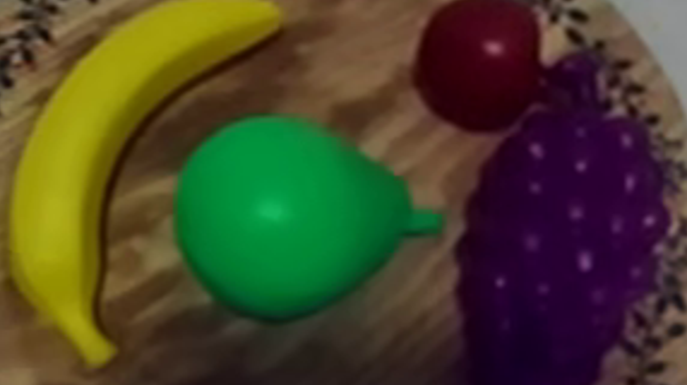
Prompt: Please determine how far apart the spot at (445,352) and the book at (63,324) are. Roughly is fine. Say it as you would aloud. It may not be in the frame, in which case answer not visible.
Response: not visible

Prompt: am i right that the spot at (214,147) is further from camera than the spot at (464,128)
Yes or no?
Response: No

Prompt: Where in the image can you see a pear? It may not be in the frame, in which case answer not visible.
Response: (287,215)

